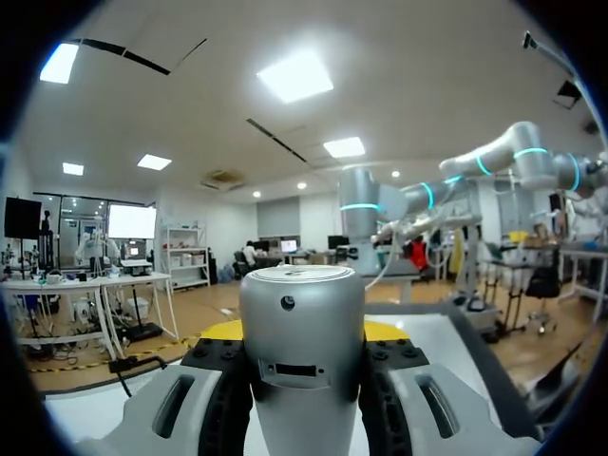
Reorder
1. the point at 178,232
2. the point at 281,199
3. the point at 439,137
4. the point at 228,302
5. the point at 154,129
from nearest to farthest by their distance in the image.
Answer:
the point at 154,129 → the point at 439,137 → the point at 228,302 → the point at 178,232 → the point at 281,199

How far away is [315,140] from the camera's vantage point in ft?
9.710

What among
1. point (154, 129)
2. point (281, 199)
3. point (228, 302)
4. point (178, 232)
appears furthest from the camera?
point (281, 199)

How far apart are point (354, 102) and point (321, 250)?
12.646ft

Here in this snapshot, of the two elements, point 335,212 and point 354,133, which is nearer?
point 354,133

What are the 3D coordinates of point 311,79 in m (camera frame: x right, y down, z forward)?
(0.024, -1.530, 1.551)

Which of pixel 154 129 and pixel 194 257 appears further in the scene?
pixel 194 257

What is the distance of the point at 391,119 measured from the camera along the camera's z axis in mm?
2290

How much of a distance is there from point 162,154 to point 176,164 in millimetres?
488

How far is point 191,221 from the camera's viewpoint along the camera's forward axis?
4524 millimetres

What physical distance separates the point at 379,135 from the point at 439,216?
2.016m

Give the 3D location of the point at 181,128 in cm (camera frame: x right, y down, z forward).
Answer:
(-176.2, -147.4, 210.6)

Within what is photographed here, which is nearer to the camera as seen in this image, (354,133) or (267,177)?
(354,133)

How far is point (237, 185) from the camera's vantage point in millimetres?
4738

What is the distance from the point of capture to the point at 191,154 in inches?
112.56

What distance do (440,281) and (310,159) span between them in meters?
3.835

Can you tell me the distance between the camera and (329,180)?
470.6 centimetres

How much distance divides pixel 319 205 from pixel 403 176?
7.564 feet

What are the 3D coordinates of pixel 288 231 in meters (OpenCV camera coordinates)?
(-0.558, -0.092, 5.510)

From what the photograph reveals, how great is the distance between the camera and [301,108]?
215.0 centimetres

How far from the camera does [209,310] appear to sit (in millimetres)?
2775

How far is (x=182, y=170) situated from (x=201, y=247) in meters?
2.042

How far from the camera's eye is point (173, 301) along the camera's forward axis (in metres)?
2.943
